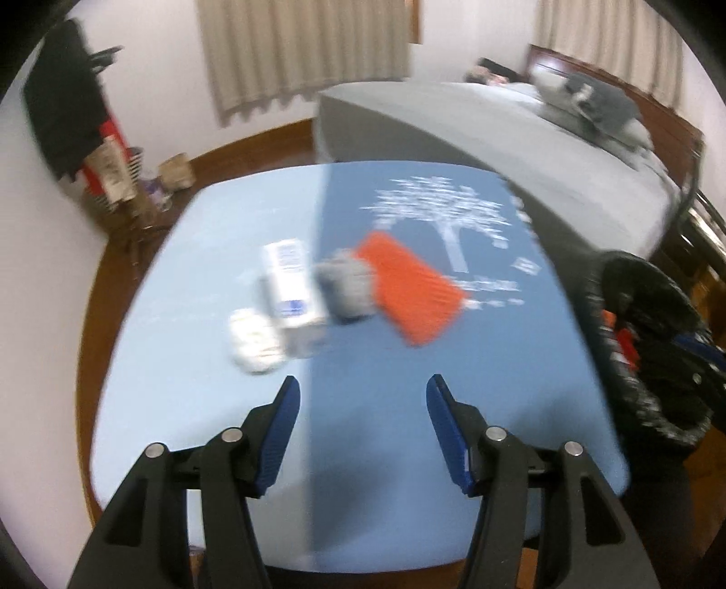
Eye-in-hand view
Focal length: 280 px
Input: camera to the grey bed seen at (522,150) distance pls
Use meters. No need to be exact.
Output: Depth: 0.66 m.
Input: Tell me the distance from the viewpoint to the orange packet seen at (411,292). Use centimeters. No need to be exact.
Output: The orange packet seen at (411,292) sits about 27 cm away.
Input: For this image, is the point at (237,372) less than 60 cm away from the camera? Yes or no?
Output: yes
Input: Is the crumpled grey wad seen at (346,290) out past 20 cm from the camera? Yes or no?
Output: yes
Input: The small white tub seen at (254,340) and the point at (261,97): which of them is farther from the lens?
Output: The point at (261,97) is further away.
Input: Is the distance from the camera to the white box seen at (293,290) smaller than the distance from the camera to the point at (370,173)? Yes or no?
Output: yes
